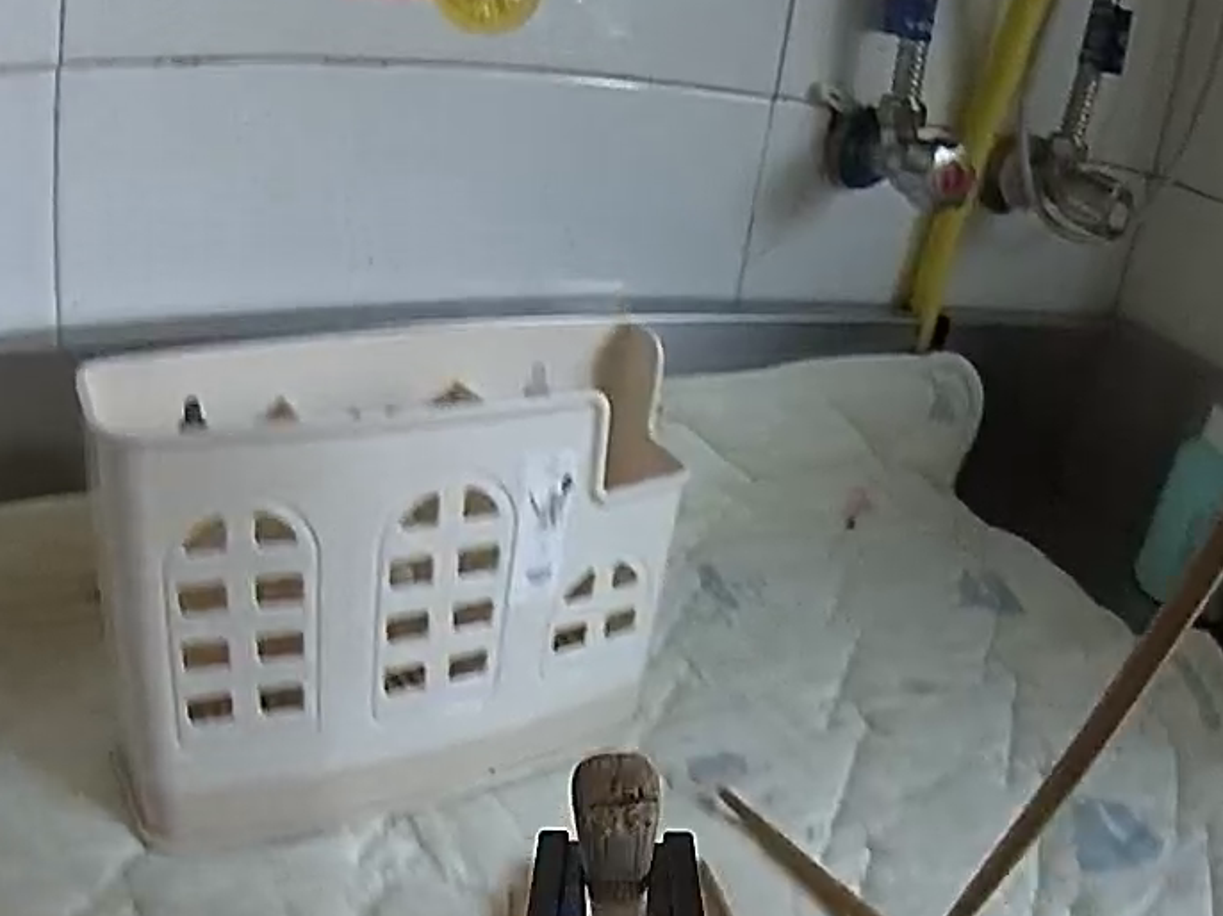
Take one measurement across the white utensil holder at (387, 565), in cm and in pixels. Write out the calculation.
Physical span ≈ 15.5 cm
Edges: (370, 335), (425, 800)
Span in pixels = √((425 − 370)² + (800 − 335)²) = 468 px
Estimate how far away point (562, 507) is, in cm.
33.6
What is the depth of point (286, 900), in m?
0.314
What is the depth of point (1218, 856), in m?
0.389
